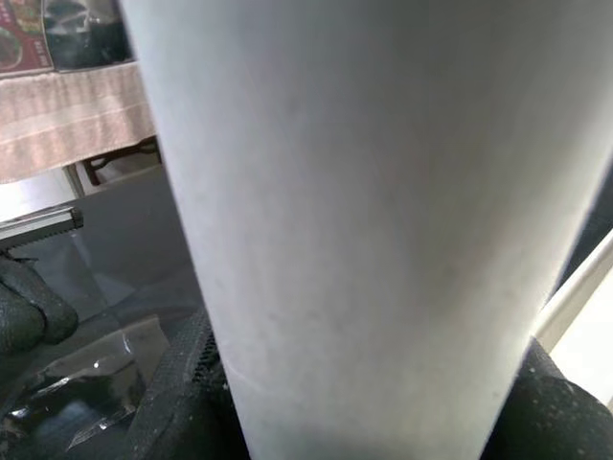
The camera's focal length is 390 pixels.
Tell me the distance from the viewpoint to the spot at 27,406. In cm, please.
roughly 18.7 cm

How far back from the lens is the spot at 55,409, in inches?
roughly 7.4 in

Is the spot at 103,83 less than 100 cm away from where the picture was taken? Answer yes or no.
yes

